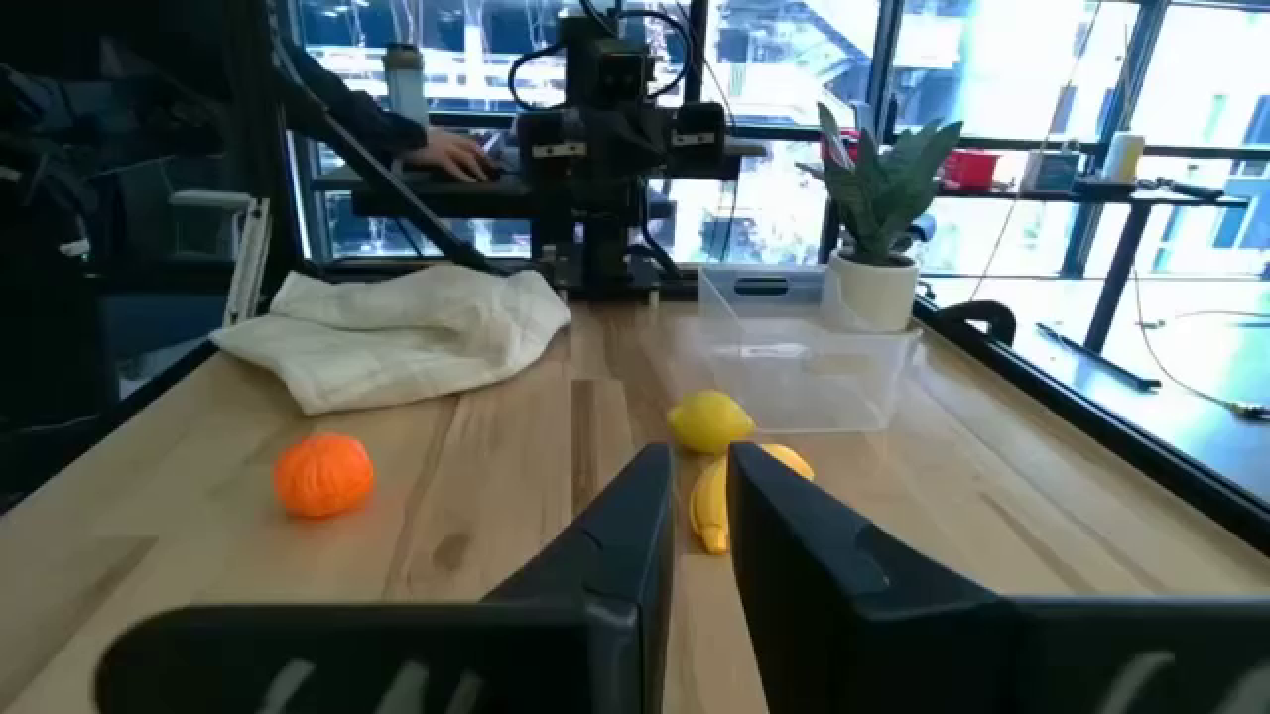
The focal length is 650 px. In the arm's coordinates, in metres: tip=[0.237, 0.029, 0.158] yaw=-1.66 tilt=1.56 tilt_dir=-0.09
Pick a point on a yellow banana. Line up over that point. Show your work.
Yellow banana: pixel (707, 502)
Where the gripper would land: below the image
Gap right in the image ≈ 0.032 m
Gap up in the image ≈ 0.217 m
Image right, in the arm's axes = (cos(yaw), sin(yaw)) = (cos(-1.66), sin(-1.66)) = (-0.089, -0.996)
Image up, in the arm's axes = (-sin(yaw), cos(yaw)) = (0.996, -0.089)
Move = gap right · image right + gap up · image up = 0.032 · (-0.089, -0.996) + 0.217 · (0.996, -0.089) = (0.213, -0.051) m
Goal = tip + move = (0.237, 0.029) + (0.213, -0.051) = (0.450, -0.022) m
Distance to move = √(0.213² + (-0.051)²) = 0.219 m
Lined up before moving (within 0.02 m)? 0.219 ≥ 0.02, so no
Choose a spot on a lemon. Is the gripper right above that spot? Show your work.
Lemon: pixel (711, 423)
Where the gripper would land: below the image
Gap right in the image ≈ 0.040 m
Gap up in the image ≈ 0.293 m
Image right, in the arm's axes = (cos(yaw), sin(yaw)) = (cos(-1.66), sin(-1.66)) = (-0.089, -0.996)
Image up, in the arm's axes = (-sin(yaw), cos(yaw)) = (0.996, -0.089)
Move = gap right · image right + gap up · image up = 0.040 · (-0.089, -0.996) + 0.293 · (0.996, -0.089) = (0.288, -0.066) m
Goal = tip + move = (0.237, 0.029) + (0.288, -0.066) = (0.525, -0.037) m
Distance to move = √(0.288² + (-0.066)²) = 0.295 m
Lined up (within 0.02 m)? 0.295 ≥ 0.02, so no
